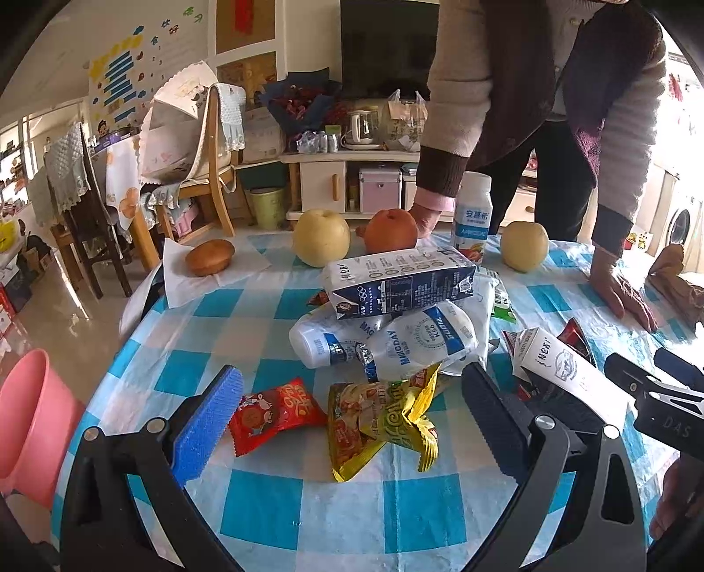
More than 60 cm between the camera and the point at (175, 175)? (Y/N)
Y

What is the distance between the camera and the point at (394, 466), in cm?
About 16.4 cm.

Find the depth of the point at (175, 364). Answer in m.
I'd say 0.235 m.

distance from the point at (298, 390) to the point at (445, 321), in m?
Roughly 0.131 m in a straight line.

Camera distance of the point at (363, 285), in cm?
It's roughly 21.8 cm from the lens.

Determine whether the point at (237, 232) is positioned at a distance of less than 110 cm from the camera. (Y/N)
N

